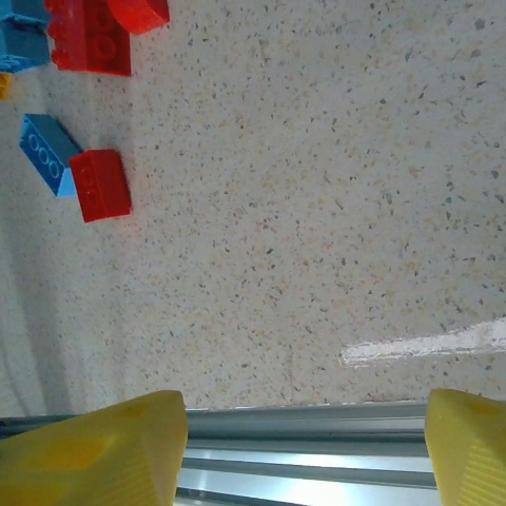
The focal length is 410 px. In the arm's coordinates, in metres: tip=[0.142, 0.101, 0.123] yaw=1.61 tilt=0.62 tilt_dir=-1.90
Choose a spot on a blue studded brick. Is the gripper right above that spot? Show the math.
Blue studded brick: at (46, 153)
Spot straight below the gripper: (446, 279)
Gap right in the picture ≈ -0.302 m
Gap up in the picture ≈ 0.059 m
Picture right, in the arm's axes = (cos(yaw), sin(yaw)) = (cos(1.61), sin(1.61)) = (-0.039, 0.999)
Picture up, in the arm's axes = (-sin(yaw), cos(yaw)) = (-0.999, -0.039)
Move = gap right · picture right + gap up · picture up = -0.302 · (-0.039, 0.999) + 0.059 · (-0.999, -0.039) = (-0.047, -0.304) m
New position = tip + move = (0.142, 0.101) + (-0.047, -0.304) = (0.095, -0.203) m
Length of the move = √((-0.047)² + (-0.304)²) = 0.308 m
Lined up (within 0.02 m)? 0.308 ≥ 0.02, so no
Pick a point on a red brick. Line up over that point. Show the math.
Red brick: at (99, 185)
Spot straight below the gripper: (446, 279)
Gap right in the picture ≈ -0.232 m
Gap up in the picture ≈ 0.036 m
Picture right, in the arm's axes = (cos(yaw), sin(yaw)) = (cos(1.61), sin(1.61)) = (-0.039, 0.999)
Picture up, in the arm's axes = (-sin(yaw), cos(yaw)) = (-0.999, -0.039)
Move = gap right · picture right + gap up · picture up = -0.232 · (-0.039, 0.999) + 0.036 · (-0.999, -0.039) = (-0.027, -0.233) m
New position = tip + move = (0.142, 0.101) + (-0.027, -0.233) = (0.115, -0.132) m
Length of the move = √((-0.027)² + (-0.233)²) = 0.235 m
Lined up to begin with (within 0.02 m)? 0.235 ≥ 0.02, so no
